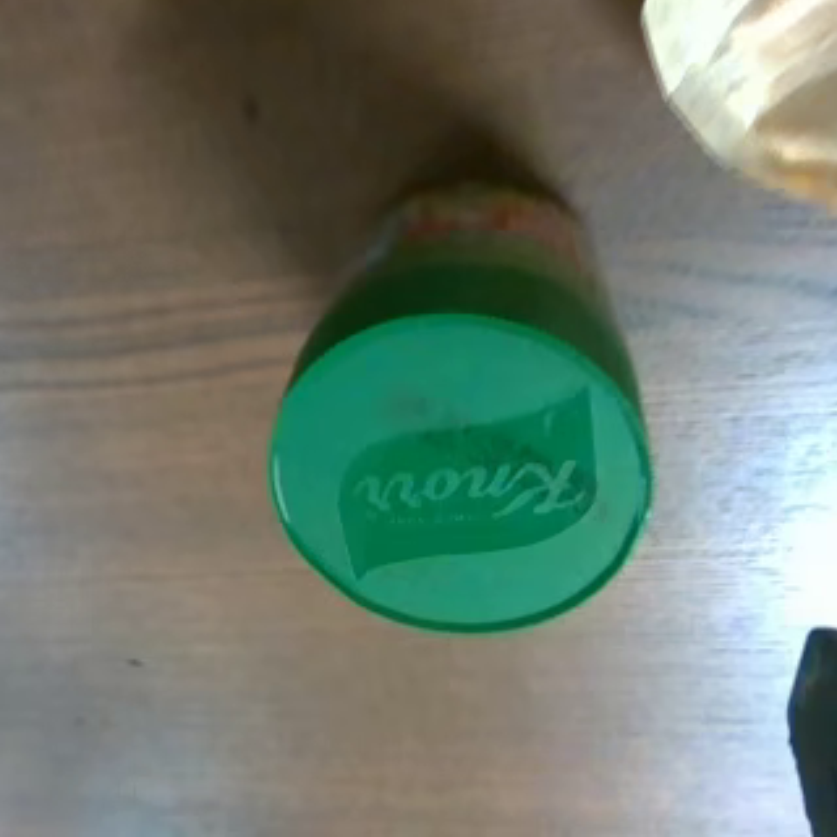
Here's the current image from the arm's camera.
Lateral shift needed to align the end effector with the green-lidded jar?
1.6 cm to the right
Would the gripper still be short of the green-lidded jar after advancing 8 cm in the direction it points?
A. Yes
B. No
B.
